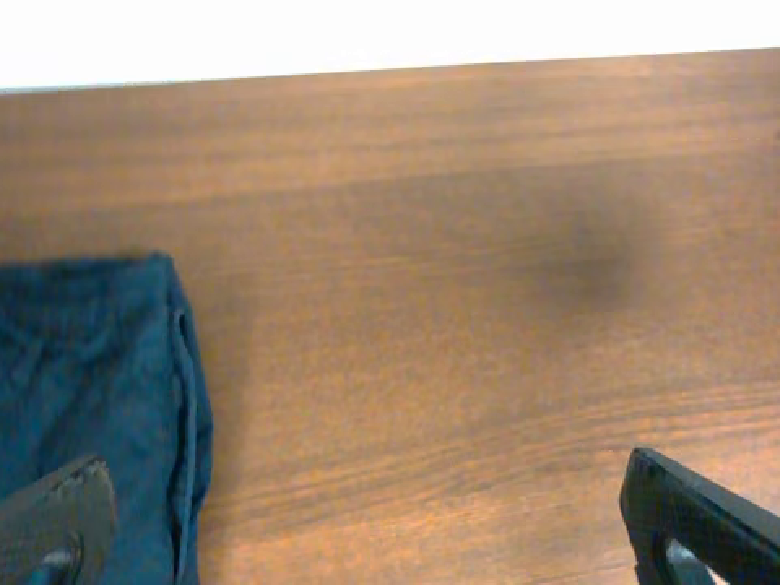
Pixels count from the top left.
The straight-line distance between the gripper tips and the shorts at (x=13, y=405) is 32.3 centimetres.
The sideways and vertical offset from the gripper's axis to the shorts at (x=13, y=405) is 22.4 centimetres left and 13.4 centimetres down.
